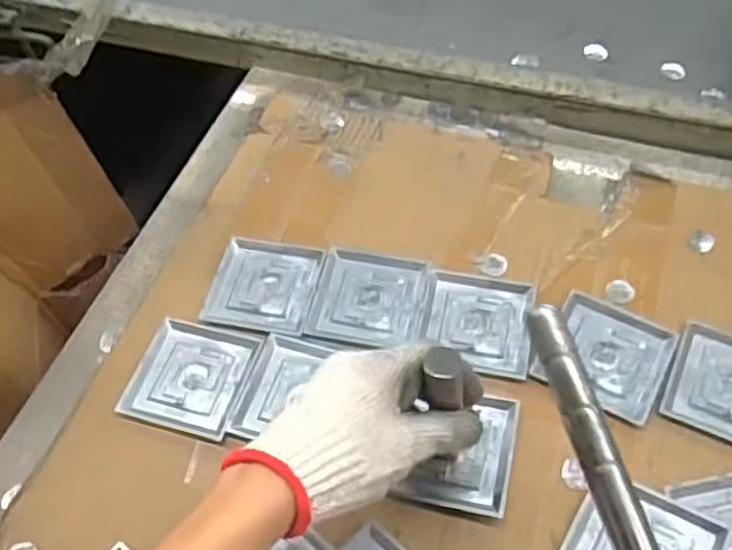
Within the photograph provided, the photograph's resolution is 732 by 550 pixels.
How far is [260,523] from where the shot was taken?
371 millimetres

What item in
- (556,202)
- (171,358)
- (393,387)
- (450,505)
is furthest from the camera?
(556,202)

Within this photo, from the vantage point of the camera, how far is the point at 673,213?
2.115 feet

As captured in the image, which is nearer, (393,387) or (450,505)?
(393,387)

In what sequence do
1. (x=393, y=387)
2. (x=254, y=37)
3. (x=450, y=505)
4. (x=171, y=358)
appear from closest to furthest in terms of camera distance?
(x=393, y=387), (x=450, y=505), (x=171, y=358), (x=254, y=37)

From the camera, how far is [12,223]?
2.153ft

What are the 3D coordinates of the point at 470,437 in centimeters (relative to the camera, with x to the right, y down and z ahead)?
(6.7, 10.4, 46.3)

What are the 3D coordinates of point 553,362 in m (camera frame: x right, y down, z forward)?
(0.091, 0.043, 0.353)

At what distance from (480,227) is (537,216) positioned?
53mm

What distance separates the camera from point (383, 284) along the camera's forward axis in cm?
61.6

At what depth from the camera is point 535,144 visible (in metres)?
0.705

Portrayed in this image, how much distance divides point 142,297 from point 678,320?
1.468 ft

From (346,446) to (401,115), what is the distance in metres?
0.437

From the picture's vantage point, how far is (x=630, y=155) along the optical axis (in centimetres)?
69.5

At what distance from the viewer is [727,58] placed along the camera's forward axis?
0.733 meters

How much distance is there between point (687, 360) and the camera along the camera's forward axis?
56.0 cm

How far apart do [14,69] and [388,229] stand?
1.104 feet

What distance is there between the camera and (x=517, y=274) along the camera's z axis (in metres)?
0.621

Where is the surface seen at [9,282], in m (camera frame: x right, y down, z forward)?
(-0.338, 0.007, 0.688)

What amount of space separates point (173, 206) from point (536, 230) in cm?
33.7

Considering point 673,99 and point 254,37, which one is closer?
point 673,99

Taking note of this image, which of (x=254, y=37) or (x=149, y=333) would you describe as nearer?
(x=149, y=333)

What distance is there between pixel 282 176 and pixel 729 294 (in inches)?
16.03
